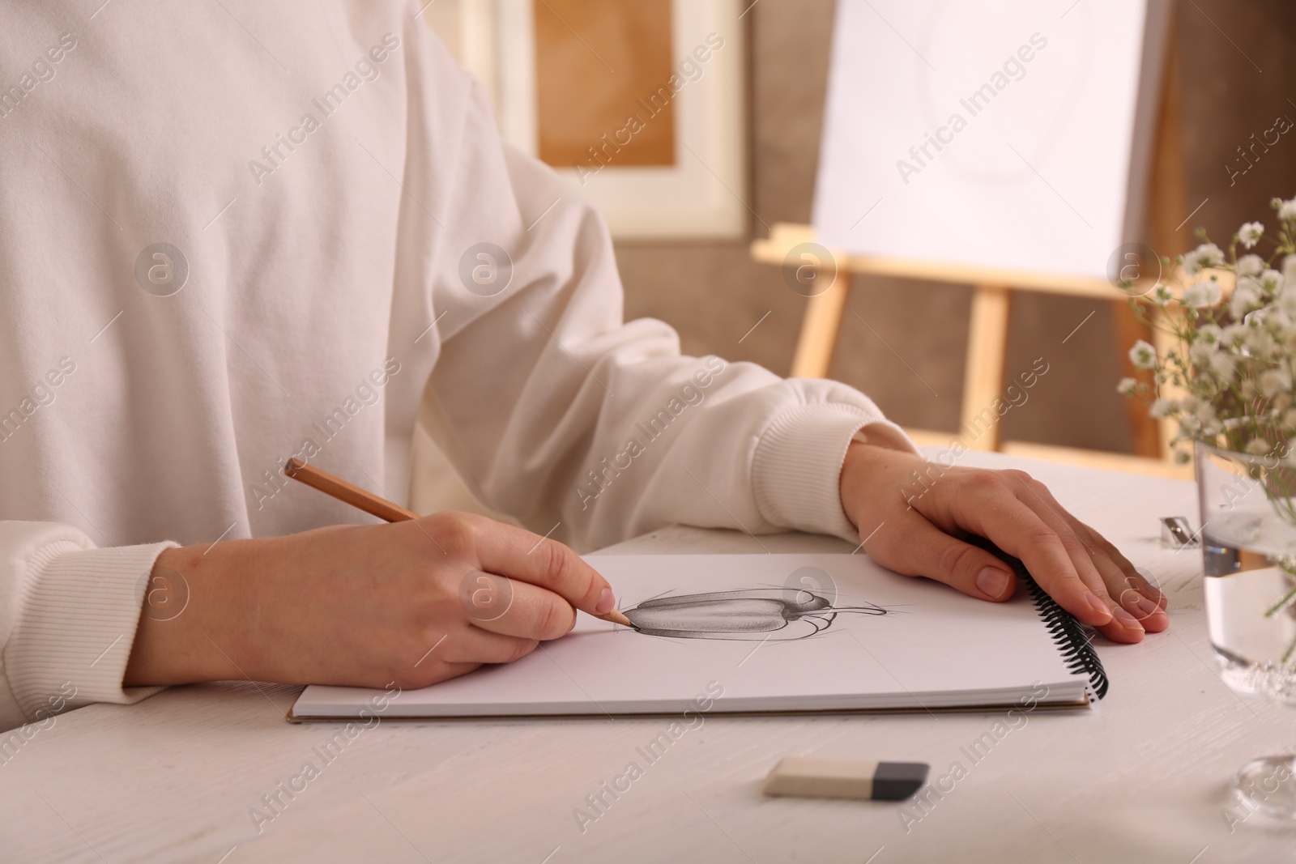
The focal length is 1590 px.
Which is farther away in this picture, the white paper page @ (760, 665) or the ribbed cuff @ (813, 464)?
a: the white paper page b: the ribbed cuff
b
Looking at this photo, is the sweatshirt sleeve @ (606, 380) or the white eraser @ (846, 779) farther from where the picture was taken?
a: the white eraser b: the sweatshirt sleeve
b
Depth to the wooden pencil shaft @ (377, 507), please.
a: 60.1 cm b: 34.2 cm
a
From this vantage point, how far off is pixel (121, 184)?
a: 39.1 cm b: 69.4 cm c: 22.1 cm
b
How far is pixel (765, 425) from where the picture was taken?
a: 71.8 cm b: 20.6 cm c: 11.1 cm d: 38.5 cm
a
